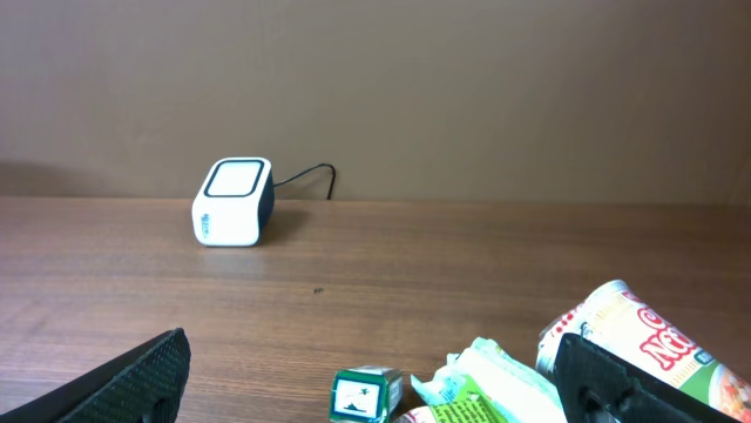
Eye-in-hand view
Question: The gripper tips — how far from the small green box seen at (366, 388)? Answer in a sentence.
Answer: Measured from the fingertips, the small green box seen at (366, 388) is 12.9 centimeters away.

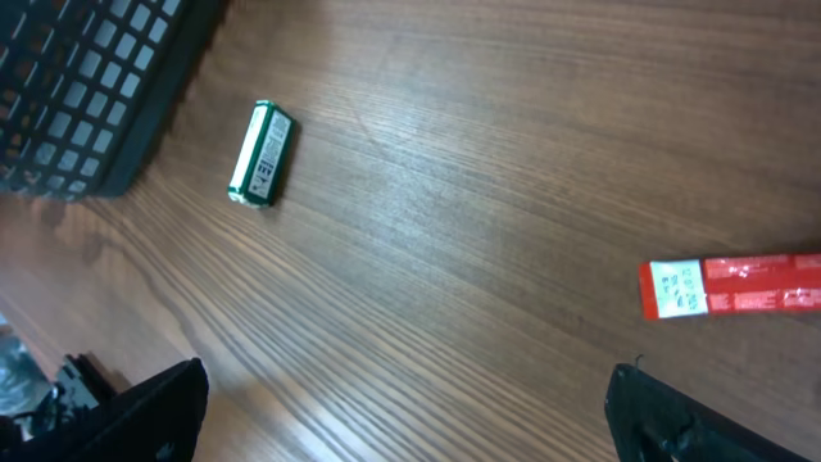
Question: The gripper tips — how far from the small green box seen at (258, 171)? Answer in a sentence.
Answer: Measured from the fingertips, the small green box seen at (258, 171) is 34.0 centimeters away.

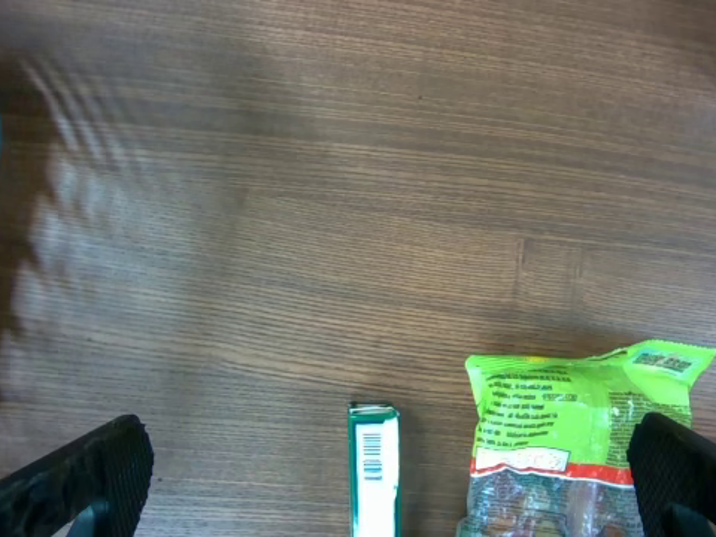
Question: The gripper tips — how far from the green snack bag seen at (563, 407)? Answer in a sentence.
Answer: Measured from the fingertips, the green snack bag seen at (563, 407) is 17.2 centimeters away.

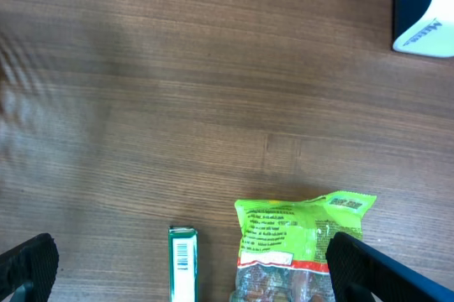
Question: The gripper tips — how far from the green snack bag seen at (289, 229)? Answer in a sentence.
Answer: Measured from the fingertips, the green snack bag seen at (289, 229) is 17.2 centimeters away.

